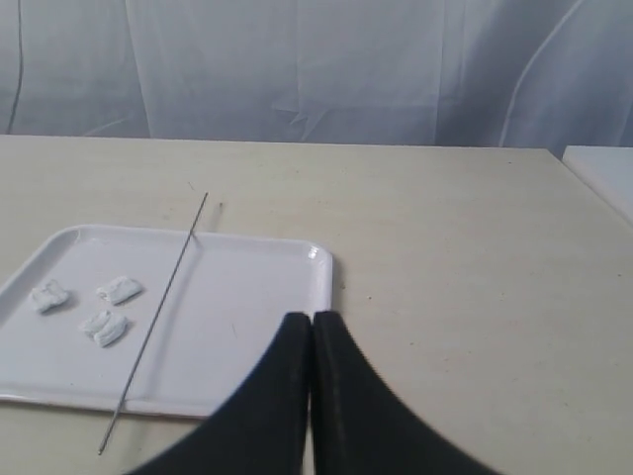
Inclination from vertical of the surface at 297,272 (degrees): 89
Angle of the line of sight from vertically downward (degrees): 57
